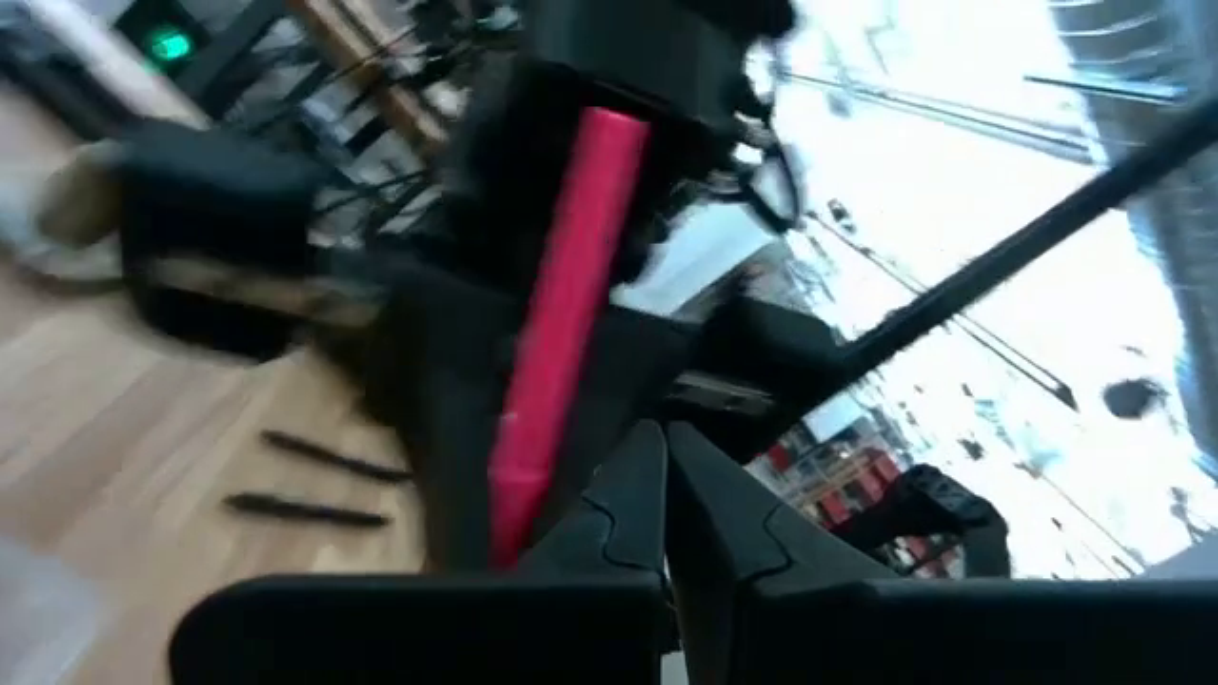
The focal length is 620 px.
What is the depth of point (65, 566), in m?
0.31
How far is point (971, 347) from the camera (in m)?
4.21
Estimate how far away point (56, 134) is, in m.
0.47
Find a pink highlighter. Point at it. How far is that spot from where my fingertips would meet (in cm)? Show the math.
Where the fingertips would meet: at (670, 455), depth ≈ 11.0 cm
Pink highlighter: at (611, 136), depth ≈ 12.2 cm
Ahead = object depth - fingertip depth = 12.2 - 11.0 = 1.2 cm
Right of the fingertips ≈ -1.0 cm
Down from the fingertips ≈ -6.1 cm
Straight-line distance = √(ahead² + right² + down²) = √(1.2² + (-1.0)² + (-6.1)²) = 6.3 cm
